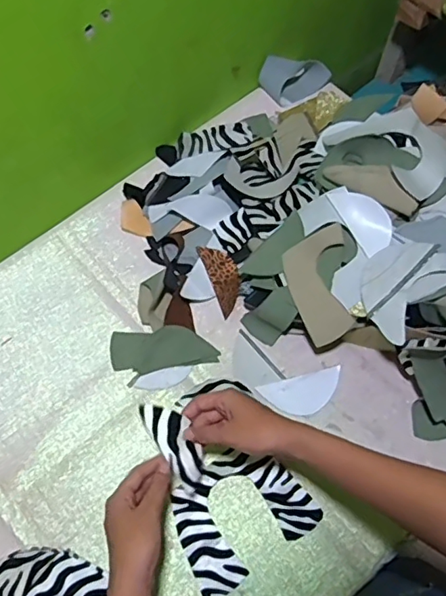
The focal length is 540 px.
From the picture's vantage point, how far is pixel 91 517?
24.68 inches

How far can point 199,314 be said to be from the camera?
2.394 ft

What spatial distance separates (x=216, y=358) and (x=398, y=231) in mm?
280

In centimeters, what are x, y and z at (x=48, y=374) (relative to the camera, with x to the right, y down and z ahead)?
(-22.4, 9.7, 69.5)

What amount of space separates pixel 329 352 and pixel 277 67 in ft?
1.54

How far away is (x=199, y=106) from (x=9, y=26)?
14.31 inches

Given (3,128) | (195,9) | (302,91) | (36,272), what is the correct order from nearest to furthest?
1. (3,128)
2. (195,9)
3. (36,272)
4. (302,91)

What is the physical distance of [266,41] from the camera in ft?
2.83

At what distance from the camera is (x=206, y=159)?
0.80m

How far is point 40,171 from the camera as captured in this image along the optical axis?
0.69 metres

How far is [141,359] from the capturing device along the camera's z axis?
2.237 ft

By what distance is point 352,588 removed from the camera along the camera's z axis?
0.61m

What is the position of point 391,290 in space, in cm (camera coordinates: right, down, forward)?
(19.9, -1.0, 63.8)

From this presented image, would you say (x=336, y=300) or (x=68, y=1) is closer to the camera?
(x=68, y=1)

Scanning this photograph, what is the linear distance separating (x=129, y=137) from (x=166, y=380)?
1.146ft

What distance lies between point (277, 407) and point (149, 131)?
1.429ft

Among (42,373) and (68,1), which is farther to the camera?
(42,373)

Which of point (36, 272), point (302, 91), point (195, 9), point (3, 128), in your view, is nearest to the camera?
point (3, 128)

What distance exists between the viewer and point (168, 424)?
0.59 m

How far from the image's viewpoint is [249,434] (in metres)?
0.54

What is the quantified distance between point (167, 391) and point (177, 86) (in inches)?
16.58

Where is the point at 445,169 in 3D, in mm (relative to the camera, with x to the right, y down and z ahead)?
(283, -164, 681)

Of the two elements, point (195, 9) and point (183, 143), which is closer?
point (195, 9)
